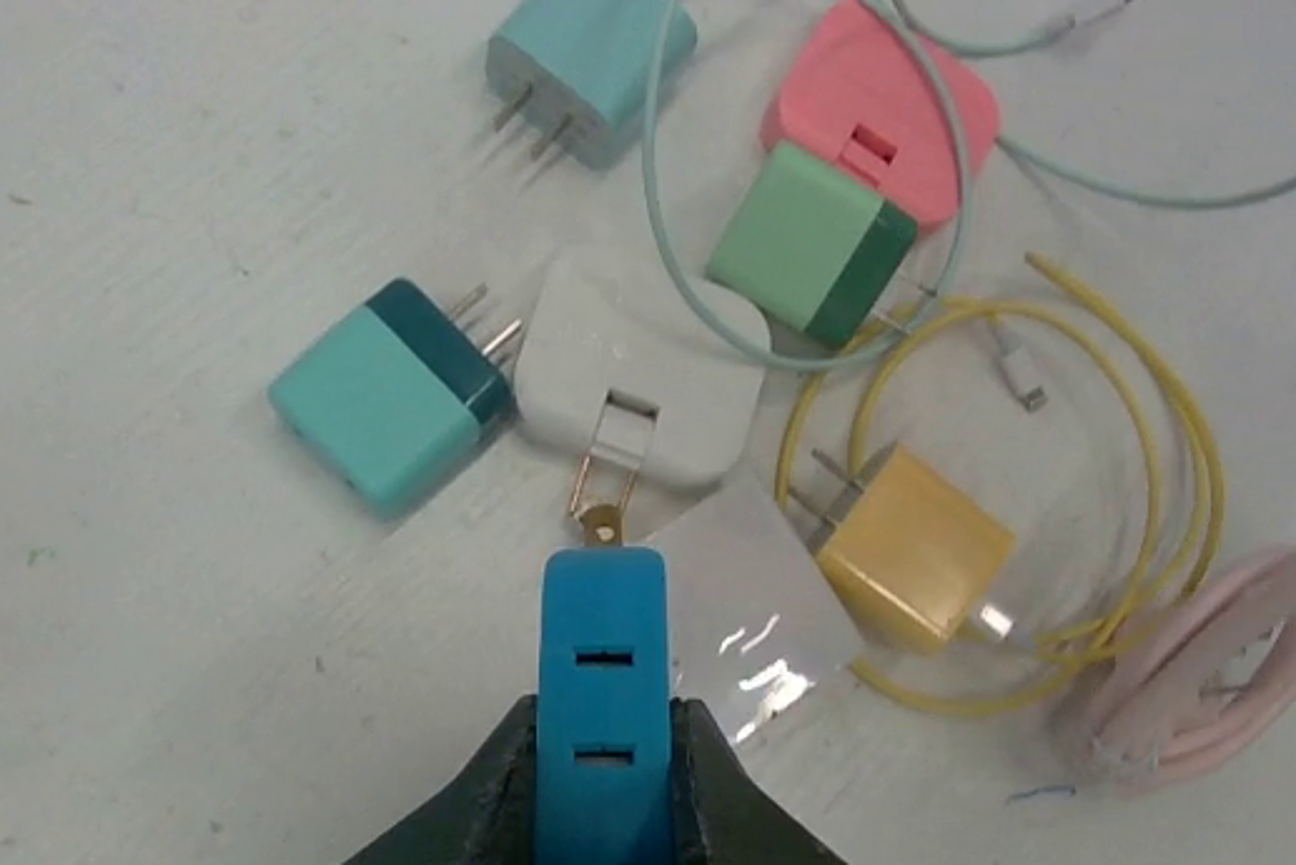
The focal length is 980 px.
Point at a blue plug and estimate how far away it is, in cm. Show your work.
Pixel: (607, 630)
Opposite edges: (537, 758), (670, 758)
Size in the image = 670 - 537 = 133 px
True size ≈ 1.6 cm
Depth = focal length × true size / size in the image = 980 × 1.6 / 133 = 11.8 cm
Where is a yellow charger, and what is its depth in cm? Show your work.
Pixel: (916, 542)
Opposite edges: (850, 612), (953, 486)
Size in the image = √((953 - 850)² + (612 - 486)²) = 163 px
True size ≈ 4.5 cm
Depth = focal length × true size / size in the image = 980 × 4.5 / 163 = 27.1 cm
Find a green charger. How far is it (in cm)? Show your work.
Pixel: (805, 241)
Opposite edges: (742, 203), (881, 292)
Size in the image = √((881 - 742)² + (292 - 203)²) = 165 px
True size ≈ 4.4 cm
Depth = focal length × true size / size in the image = 980 × 4.4 / 165 = 26.1 cm
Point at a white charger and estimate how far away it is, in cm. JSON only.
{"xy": [637, 372], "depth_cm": 26.1}
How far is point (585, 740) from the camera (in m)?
0.117
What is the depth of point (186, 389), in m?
0.244
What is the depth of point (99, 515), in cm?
23.4
